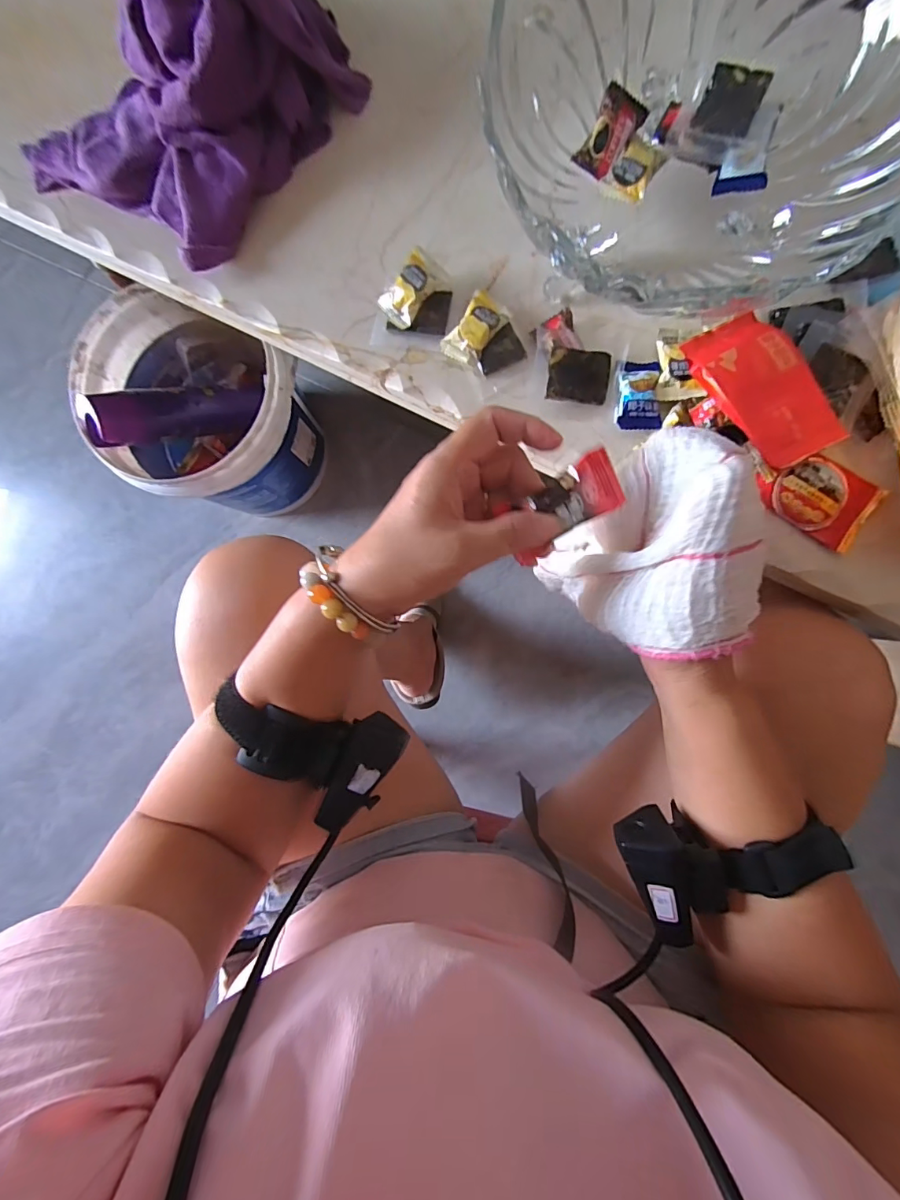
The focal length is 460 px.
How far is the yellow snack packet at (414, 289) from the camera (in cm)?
32.4
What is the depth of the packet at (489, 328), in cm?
31.9
